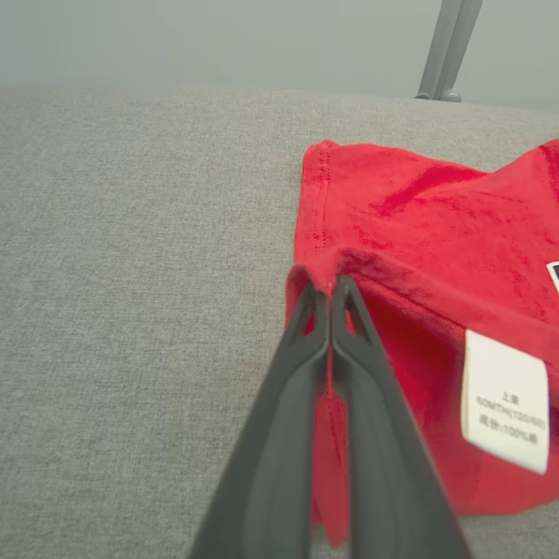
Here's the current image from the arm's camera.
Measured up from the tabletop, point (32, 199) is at 0.0 cm.
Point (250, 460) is 10.6 cm above the tabletop.
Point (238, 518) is 10.8 cm above the tabletop.
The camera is 16.9 cm above the tabletop.
